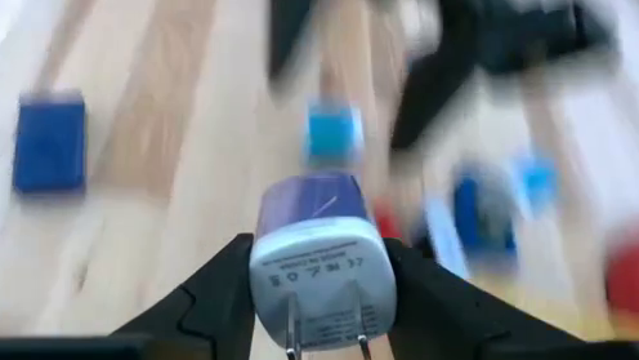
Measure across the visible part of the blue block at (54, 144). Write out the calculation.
True span ≈ 3.6 cm
Edges: (16, 144), (85, 144)
Span in pixels = 85 − 16 = 69 px
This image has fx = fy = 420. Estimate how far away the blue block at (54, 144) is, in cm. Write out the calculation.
Distance from the camera = focal length × true span ÷ span in pixels = 420 × 3.6 ÷ 69 = 21.9 cm
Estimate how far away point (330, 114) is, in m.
0.26
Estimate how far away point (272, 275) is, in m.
0.08
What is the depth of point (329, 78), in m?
0.32
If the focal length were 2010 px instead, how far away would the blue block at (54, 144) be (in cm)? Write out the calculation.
Distance from the camera = focal length × true span ÷ span in pixels = 2010 × 3.6 ÷ 69 = 104.9 cm
